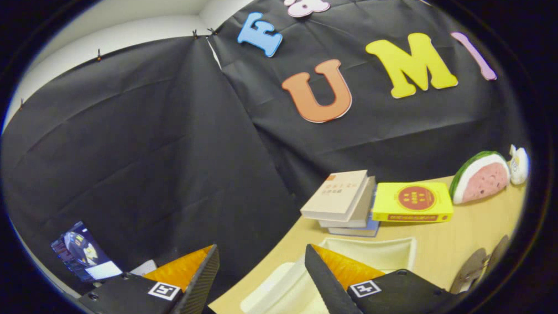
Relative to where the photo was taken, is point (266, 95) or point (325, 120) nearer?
point (325, 120)

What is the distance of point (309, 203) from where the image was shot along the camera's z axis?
0.59 metres

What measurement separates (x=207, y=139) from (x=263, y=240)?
0.76 m

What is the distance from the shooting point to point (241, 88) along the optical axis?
1.06 meters

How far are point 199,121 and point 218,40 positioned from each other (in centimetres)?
80.8

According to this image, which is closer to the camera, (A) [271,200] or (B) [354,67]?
(B) [354,67]

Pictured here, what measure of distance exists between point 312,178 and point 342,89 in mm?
584

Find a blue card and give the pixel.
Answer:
(81, 250)

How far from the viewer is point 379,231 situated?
0.44 metres

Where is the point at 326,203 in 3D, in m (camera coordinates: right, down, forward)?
(0.158, 0.172, 0.551)

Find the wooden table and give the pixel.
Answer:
(471, 231)

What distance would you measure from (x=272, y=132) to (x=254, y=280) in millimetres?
849

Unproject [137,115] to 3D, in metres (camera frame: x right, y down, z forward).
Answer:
(-0.752, -0.279, 0.713)

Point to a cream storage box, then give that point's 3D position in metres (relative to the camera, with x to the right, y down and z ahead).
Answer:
(377, 252), at (0.201, 0.210, 0.260)

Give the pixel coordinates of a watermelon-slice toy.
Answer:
(482,177)

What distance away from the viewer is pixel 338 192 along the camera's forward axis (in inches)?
23.33

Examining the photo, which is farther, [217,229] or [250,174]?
[250,174]

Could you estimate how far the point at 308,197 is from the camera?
104.3 centimetres

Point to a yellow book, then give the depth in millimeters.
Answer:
(412, 202), 413 millimeters

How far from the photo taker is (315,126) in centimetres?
89.2

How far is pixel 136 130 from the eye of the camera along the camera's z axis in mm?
707

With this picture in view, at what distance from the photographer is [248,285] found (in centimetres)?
40.4
